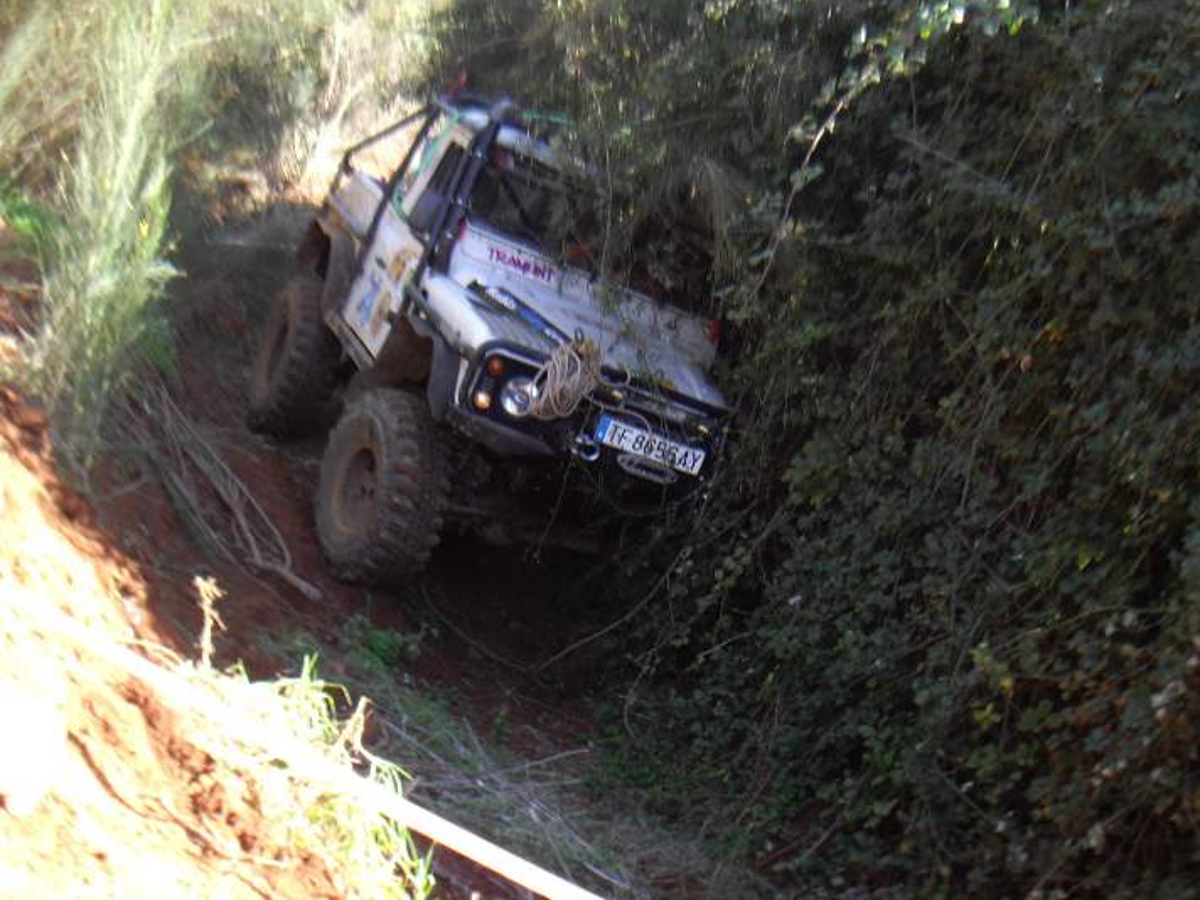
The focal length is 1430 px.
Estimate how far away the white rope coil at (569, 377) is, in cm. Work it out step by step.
Edges: (592, 339), (539, 420)
Actual size ≈ 37.4 cm
Size in pixels = sqrt((592 - 539)^2 + (420 - 339)^2) = 97 px
Distance from the camera = focal length * actual size / size in pixels = 1430 * 37.4 / 97 = 551.4 cm
